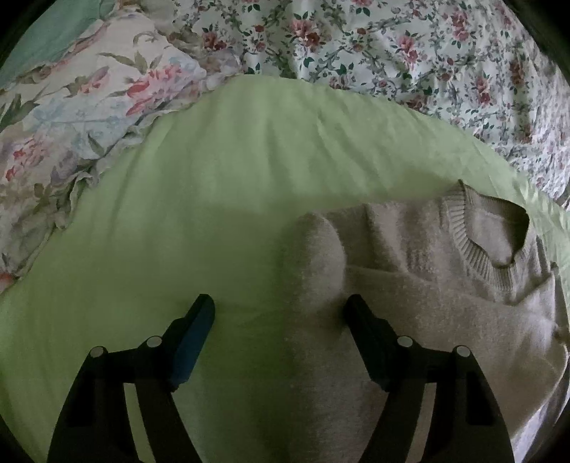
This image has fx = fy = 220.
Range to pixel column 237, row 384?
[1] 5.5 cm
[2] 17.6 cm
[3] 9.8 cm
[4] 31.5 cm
[3]

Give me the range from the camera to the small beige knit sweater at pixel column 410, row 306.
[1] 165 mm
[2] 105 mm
[2]

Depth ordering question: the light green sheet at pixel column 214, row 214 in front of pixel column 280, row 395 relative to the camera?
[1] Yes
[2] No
[2]

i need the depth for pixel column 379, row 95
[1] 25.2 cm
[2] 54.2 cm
[1]

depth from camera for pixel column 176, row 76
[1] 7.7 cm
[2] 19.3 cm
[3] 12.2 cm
[2]

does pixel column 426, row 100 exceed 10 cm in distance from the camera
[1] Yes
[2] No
[1]

